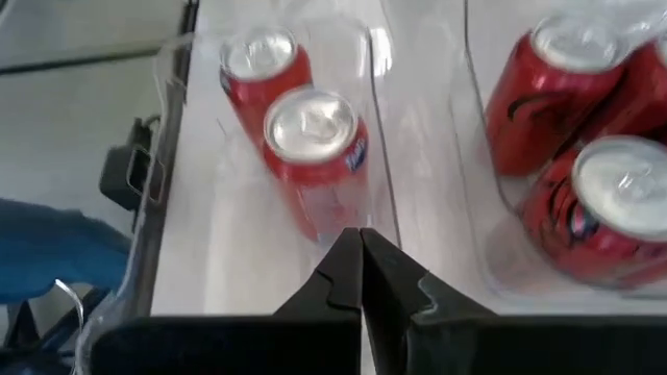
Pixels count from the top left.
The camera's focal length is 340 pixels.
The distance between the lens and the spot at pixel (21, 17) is 199.9 centimetres.
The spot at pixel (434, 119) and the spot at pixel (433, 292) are 30.9 centimetres apart.
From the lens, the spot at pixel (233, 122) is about 36.7 centimetres away.
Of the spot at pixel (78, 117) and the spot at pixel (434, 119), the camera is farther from the spot at pixel (78, 117).
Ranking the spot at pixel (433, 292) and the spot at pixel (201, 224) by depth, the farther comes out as the spot at pixel (201, 224).
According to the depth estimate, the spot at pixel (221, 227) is 30.9 centimetres from the camera.
